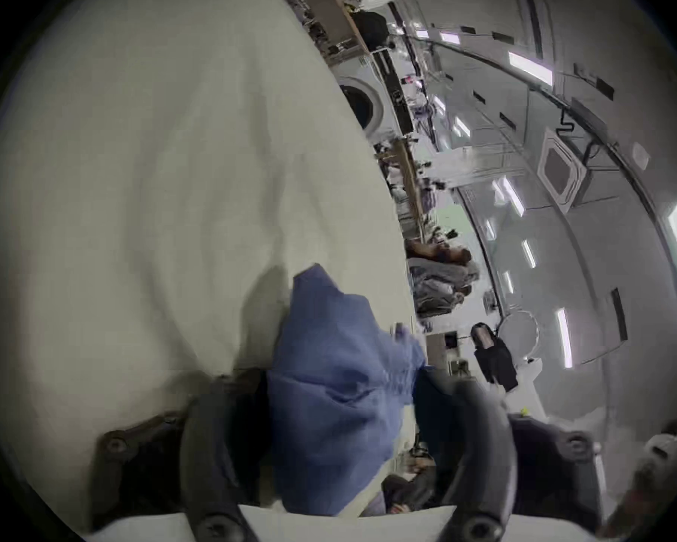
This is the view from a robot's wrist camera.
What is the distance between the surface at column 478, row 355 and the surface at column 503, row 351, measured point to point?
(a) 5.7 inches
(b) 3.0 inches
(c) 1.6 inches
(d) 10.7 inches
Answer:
b
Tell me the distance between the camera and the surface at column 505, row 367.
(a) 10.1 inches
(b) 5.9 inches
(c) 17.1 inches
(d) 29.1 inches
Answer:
c
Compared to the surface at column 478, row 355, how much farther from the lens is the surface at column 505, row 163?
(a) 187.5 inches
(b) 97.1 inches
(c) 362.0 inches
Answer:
b
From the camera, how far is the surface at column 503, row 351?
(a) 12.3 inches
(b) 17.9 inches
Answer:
b
